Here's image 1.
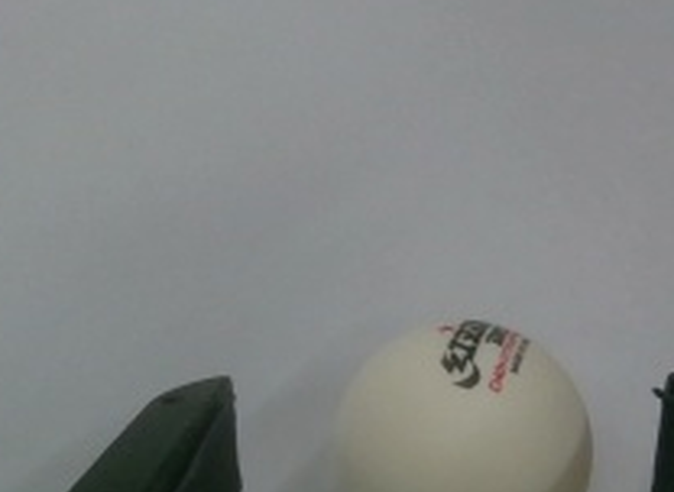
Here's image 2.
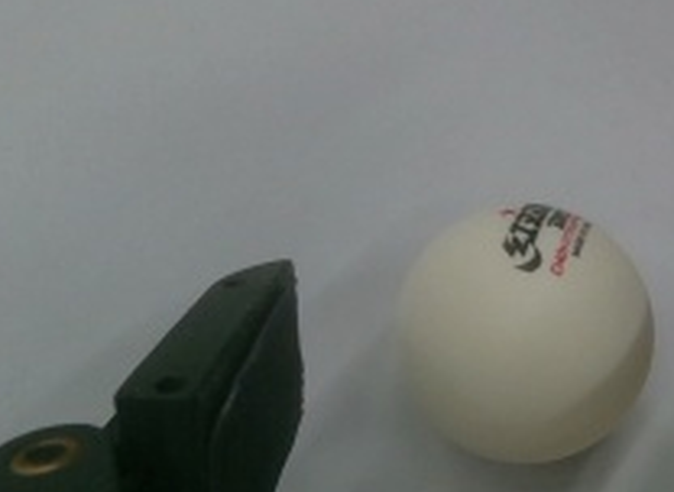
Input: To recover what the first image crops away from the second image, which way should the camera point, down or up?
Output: down
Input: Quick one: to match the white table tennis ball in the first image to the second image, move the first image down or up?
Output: up
